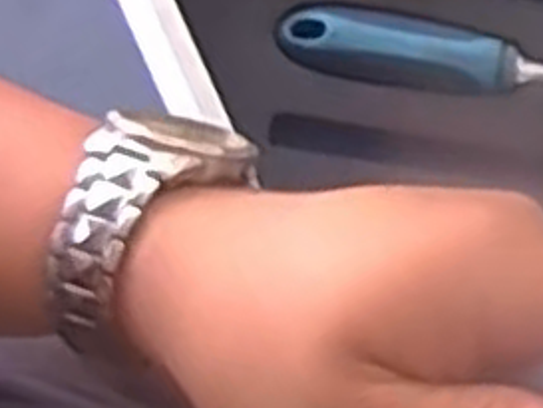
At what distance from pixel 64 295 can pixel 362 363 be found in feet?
0.280

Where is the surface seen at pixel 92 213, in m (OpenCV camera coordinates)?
(-0.042, 0.002, 0.307)

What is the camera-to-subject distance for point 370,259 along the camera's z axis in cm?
26.9

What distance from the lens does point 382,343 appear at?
0.257 m

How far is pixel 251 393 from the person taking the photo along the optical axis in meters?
0.271

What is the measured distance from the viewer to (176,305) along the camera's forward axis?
29.1 cm

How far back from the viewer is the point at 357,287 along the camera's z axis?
263 mm

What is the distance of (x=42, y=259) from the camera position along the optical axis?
1.015 feet

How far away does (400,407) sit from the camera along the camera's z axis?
0.255m

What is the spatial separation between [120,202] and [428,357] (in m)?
0.089

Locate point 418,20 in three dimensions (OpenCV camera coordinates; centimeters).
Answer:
(6.4, -8.0, 54.4)

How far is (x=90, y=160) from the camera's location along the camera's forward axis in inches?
12.33

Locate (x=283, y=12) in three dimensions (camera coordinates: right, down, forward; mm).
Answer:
(5, -83, 552)

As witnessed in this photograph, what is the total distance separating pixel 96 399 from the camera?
531 mm

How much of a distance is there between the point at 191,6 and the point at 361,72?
0.259 feet
